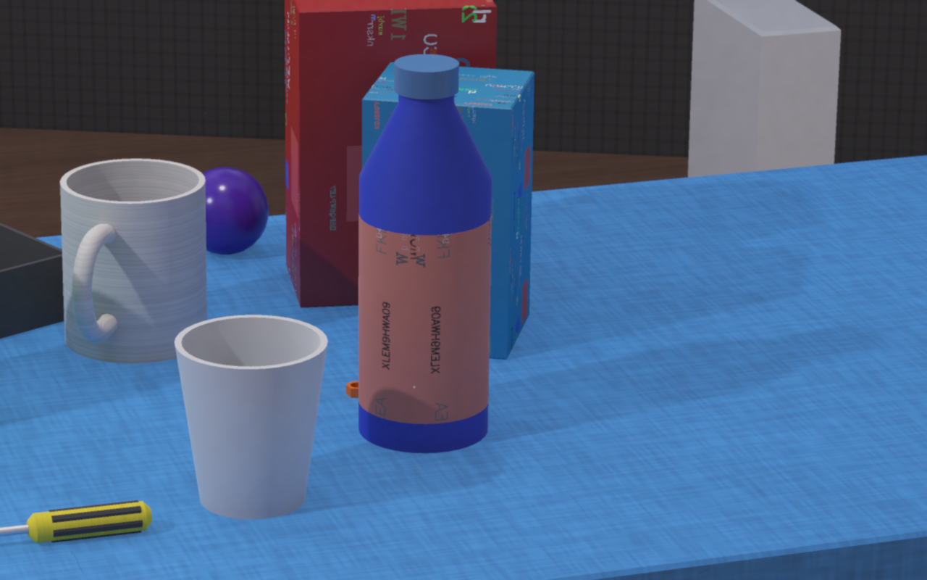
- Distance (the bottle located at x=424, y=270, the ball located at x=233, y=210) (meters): 0.29
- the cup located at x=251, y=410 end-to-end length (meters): 0.09
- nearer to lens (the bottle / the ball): bottle
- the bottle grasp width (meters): 0.06
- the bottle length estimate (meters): 0.19
